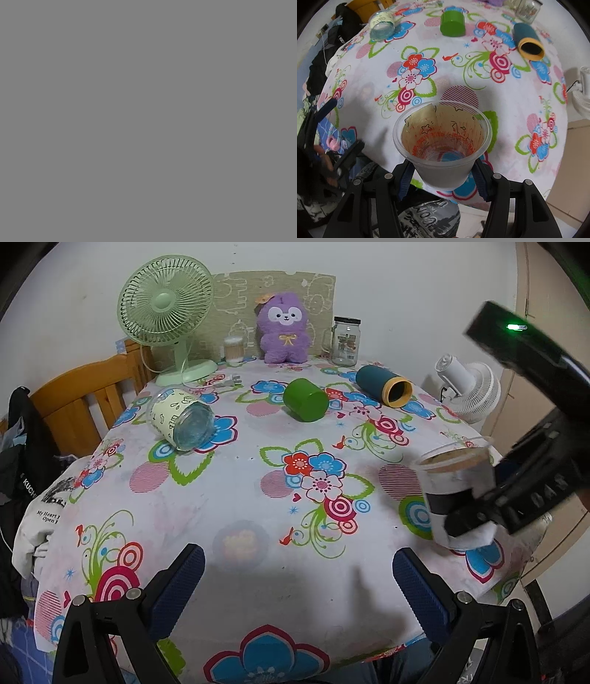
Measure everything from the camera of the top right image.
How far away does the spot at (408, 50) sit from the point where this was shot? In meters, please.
The spot at (408, 50) sits about 0.183 meters away.
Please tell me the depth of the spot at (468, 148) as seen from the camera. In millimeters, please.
The spot at (468, 148) sits about 118 millimeters away.
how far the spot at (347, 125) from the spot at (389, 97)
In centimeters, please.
roughly 11.7 centimeters
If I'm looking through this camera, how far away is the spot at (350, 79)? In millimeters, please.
The spot at (350, 79) sits about 186 millimeters away.
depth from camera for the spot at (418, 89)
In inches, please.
Its depth is about 6.7 inches.
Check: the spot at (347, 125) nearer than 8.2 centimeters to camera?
no
